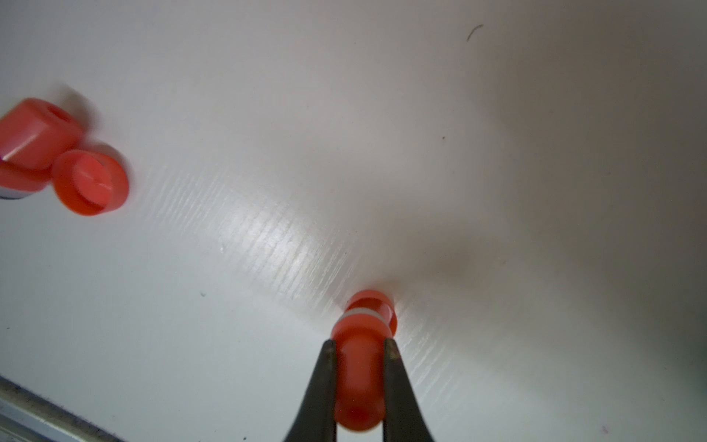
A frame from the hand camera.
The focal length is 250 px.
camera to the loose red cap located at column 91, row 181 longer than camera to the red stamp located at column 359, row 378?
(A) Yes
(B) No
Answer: A
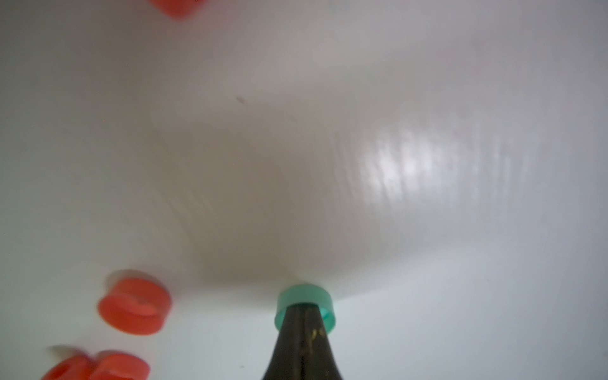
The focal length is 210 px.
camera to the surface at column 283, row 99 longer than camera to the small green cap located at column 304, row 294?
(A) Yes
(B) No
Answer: B
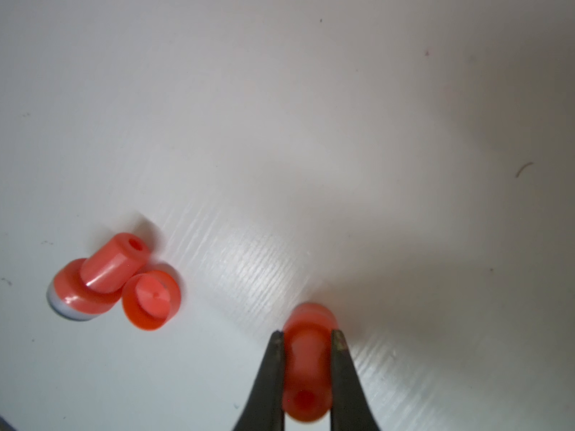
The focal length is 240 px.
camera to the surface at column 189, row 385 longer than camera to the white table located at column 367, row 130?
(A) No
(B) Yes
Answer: B
